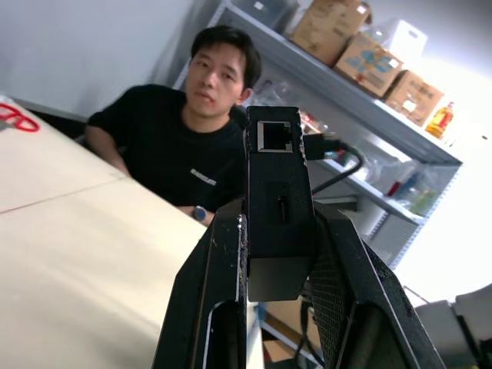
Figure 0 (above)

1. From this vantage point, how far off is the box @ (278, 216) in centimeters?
Approximately 8.9 cm.
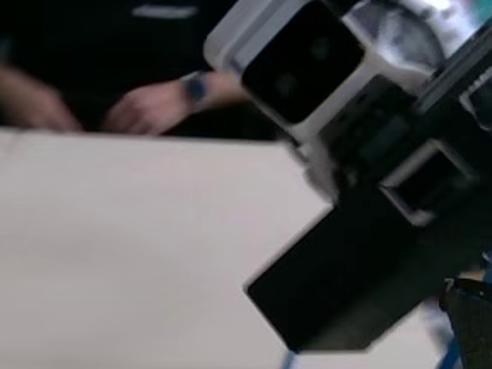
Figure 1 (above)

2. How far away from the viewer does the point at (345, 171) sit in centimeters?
Roughly 25.7 cm from the viewpoint.
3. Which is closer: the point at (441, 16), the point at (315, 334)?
The point at (315, 334) is in front.
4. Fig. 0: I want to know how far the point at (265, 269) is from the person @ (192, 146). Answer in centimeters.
Around 82.2 cm.
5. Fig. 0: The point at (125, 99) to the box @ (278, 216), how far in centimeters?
Estimated: 93.0 cm.
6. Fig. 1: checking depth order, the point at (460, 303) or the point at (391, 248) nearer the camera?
The point at (460, 303) is in front.
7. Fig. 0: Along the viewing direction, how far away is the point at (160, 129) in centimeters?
Estimated at 87.5 cm.
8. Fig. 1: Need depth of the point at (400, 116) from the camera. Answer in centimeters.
Approximately 24.6 cm.
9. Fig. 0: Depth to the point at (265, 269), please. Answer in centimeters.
I'd say 8.9 cm.
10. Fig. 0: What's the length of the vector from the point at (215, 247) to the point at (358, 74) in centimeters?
That's roughly 151.7 cm.
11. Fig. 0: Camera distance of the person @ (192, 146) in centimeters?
Somewhere near 88.3 cm.
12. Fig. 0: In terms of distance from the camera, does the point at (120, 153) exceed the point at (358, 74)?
no
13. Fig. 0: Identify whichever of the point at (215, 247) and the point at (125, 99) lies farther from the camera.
The point at (125, 99) is further.
